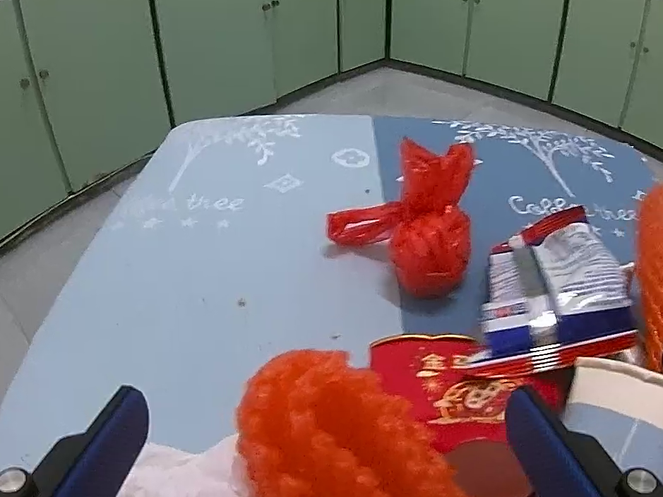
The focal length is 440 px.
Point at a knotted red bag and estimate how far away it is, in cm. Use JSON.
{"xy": [428, 239], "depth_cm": 22.9}
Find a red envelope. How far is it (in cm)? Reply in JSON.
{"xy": [458, 394], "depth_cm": 16.9}
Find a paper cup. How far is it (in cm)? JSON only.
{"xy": [636, 415], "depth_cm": 12.1}
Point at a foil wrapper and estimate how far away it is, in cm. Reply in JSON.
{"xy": [558, 282], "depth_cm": 18.9}
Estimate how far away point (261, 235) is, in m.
0.30
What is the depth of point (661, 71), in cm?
129.1
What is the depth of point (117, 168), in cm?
130.6
